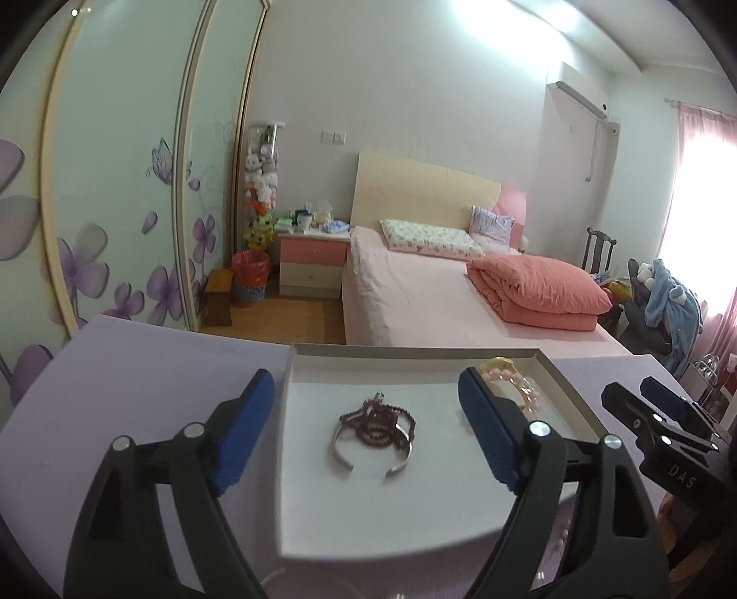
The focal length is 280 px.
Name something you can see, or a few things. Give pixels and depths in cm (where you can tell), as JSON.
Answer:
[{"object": "pink bed", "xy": [438, 295], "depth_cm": 127.7}, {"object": "cream band", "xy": [511, 380]}, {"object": "bedside cabinet", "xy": [313, 265], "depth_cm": 184.8}, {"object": "silver open bangle", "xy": [408, 446]}, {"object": "shallow white tray", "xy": [415, 353], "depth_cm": 31.0}]

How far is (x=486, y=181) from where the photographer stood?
6.593ft

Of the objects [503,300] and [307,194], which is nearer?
[503,300]

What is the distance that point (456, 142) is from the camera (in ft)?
6.223

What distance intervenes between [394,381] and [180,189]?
1302 millimetres

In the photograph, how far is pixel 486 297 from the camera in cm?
134.4

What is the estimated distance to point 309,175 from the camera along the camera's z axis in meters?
1.900

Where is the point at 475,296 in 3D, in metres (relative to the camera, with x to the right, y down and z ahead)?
(0.537, -0.019, 1.336)

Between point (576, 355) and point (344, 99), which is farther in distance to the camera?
point (344, 99)

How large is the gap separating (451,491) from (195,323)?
5.177 feet

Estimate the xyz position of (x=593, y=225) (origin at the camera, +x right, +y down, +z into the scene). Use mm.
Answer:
(2531, -844, 2341)

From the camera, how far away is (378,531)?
5.95 inches

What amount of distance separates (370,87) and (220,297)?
5.792ft

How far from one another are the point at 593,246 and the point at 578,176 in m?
0.760

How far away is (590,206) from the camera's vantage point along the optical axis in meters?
2.260

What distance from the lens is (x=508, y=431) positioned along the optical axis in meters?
0.072

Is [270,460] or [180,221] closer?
[270,460]

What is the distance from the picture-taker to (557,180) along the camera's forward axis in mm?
2100
